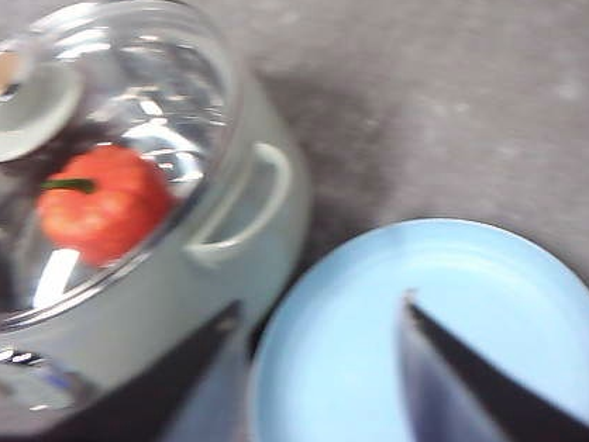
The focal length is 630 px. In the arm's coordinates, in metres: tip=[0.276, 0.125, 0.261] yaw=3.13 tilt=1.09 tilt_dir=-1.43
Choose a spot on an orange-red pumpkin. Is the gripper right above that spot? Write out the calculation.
Orange-red pumpkin: pixel (102, 201)
Spot straight below the gripper: below the picture
Gap right in the picture ~ -0.179 m
Gap up in the picture ~ 0.181 m
Picture right, in the arm's axes = (cos(yaw), sin(yaw)) = (cos(3.13), sin(3.13)) = (-1.000, 0.012)
Picture up, in the arm's axes = (-sin(yaw), cos(yaw)) = (-0.012, -1.000)
Move = gap right * picture right + gap up * picture up = -0.179 * (-1.000, 0.012) + 0.181 * (-0.012, -1.000) = (0.177, -0.183) m
Target = tip + move = (0.276, 0.125) + (0.177, -0.183) = (0.453, -0.058) m
Distance to move = sqrt(0.177**2 + (-0.183)**2) = 0.255 m
Lined up (within 0.02 m)? 0.255 >= 0.02, so no
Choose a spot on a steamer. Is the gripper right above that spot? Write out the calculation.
Steamer: pixel (212, 252)
Spot straight below the gripper: below the picture
Gap right in the picture ~ -0.091 m
Gap up in the picture ~ 0.116 m
Picture right, in the arm's axes = (cos(yaw), sin(yaw)) = (cos(3.13), sin(3.13)) = (-1.000, 0.012)
Picture up, in the arm's axes = (-sin(yaw), cos(yaw)) = (-0.012, -1.000)
Move = gap right * picture right + gap up * picture up = -0.091 * (-1.000, 0.012) + 0.116 * (-0.012, -1.000) = (0.090, -0.117) m
Target = tip + move = (0.276, 0.125) + (0.090, -0.117) = (0.366, 0.008) m
Distance to move = sqrt(0.090**2 + (-0.117)**2) = 0.148 m
Lined up (within 0.02 m)? 0.148 >= 0.02, so no
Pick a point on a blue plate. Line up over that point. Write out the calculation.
Blue plate: pixel (502, 306)
Spot straight below the gripper: below the picture
Gap right in the picture ~ 0.047 m
Gap up in the picture ~ 0.124 m
Picture right, in the arm's axes = (cos(yaw), sin(yaw)) = (cos(3.13), sin(3.13)) = (-1.000, 0.012)
Picture up, in the arm's axes = (-sin(yaw), cos(yaw)) = (-0.012, -1.000)
Move = gap right * picture right + gap up * picture up = 0.047 * (-1.000, 0.012) + 0.124 * (-0.012, -1.000) = (-0.048, -0.123) m
Target = tip + move = (0.276, 0.125) + (-0.048, -0.123) = (0.228, 0.002) m
Distance to move = sqrt((-0.048)**2 + (-0.123)**2) = 0.132 m
Lined up before moving (within 0.02 m)? 0.132 >= 0.02, so no
